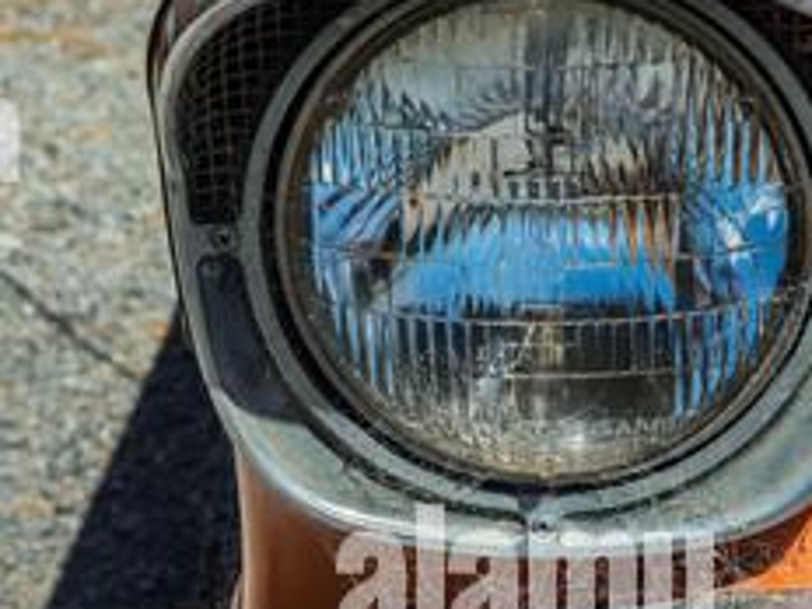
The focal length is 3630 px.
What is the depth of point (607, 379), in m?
1.207
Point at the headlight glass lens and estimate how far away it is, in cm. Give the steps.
Location: (544, 236)
Opposite edges: (278, 208), (810, 257)
Apparent size = √((810 - 278)² + (257 - 208)²) = 534 px
True size ≈ 17.4 cm
Distance from the camera = focal length · true size / apparent size = 3630 · 17.4 / 534 = 118.3 cm
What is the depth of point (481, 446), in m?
1.221
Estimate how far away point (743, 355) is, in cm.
120.3
